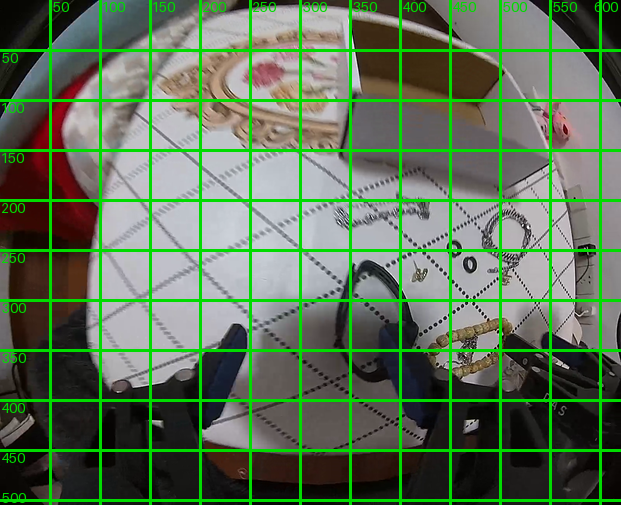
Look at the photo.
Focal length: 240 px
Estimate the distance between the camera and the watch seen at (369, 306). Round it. In this image, the depth of the watch seen at (369, 306) is roughly 16 cm.
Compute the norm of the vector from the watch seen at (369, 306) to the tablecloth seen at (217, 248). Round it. A straight line from the watch seen at (369, 306) to the tablecloth seen at (217, 248) would be 12 cm long.
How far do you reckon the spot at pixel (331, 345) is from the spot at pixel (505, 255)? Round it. Between the spot at pixel (331, 345) and the spot at pixel (505, 255), the distance is 18 cm.
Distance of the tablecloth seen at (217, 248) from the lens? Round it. The camera sees the tablecloth seen at (217, 248) at a depth of 16 cm.
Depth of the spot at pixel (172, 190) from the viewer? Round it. Seen from the camera, the spot at pixel (172, 190) lies at a depth of 17 cm.
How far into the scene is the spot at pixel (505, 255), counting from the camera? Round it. The depth at the spot at pixel (505, 255) is 17 cm.
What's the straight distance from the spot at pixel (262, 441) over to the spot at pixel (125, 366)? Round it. Measured point to point, the spot at pixel (262, 441) and the spot at pixel (125, 366) are 14 cm apart.
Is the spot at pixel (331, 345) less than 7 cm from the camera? no
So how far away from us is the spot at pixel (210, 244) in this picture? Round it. The spot at pixel (210, 244) lies at roughly 16 cm from the camera.
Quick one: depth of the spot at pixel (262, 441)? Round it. Looking through the camera, the spot at pixel (262, 441) is about 15 cm away.
